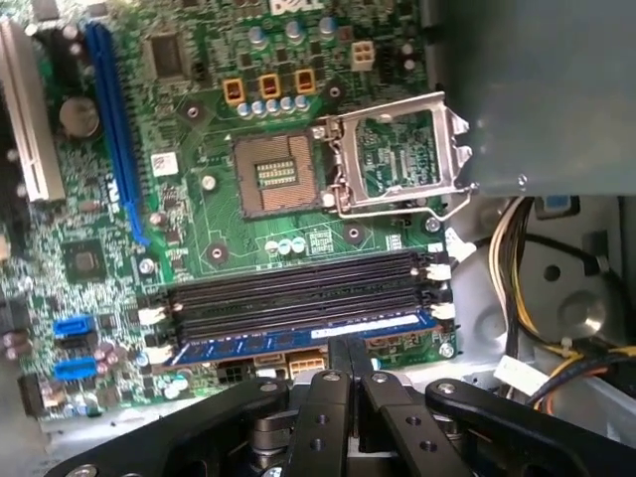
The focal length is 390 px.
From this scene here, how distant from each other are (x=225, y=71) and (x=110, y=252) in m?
0.115

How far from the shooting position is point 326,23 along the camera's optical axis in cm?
19.3

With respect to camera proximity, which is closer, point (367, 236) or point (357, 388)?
point (357, 388)

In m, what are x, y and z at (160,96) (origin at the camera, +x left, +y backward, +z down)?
(0.083, -0.203, -0.076)

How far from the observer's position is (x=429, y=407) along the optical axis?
110mm

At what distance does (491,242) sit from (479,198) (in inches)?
1.06

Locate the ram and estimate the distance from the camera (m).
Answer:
[298, 341], 0.192 m

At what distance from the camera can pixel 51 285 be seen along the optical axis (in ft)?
0.701

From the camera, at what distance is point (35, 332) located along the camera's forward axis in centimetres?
21.6

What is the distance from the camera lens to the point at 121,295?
215 millimetres

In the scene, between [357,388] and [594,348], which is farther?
[594,348]

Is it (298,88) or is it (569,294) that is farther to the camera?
(569,294)

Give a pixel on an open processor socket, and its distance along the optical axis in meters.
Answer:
(273, 174), 0.209 meters

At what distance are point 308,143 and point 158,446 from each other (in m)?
0.158

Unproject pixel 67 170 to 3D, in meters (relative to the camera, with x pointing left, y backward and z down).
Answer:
(0.134, -0.207, -0.039)

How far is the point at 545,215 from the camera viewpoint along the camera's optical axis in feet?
0.740

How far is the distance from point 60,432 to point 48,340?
0.203ft

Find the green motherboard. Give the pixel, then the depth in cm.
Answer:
(209, 214), 21.1 cm

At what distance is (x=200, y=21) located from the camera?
20.0 centimetres

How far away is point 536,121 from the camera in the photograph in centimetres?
13.3
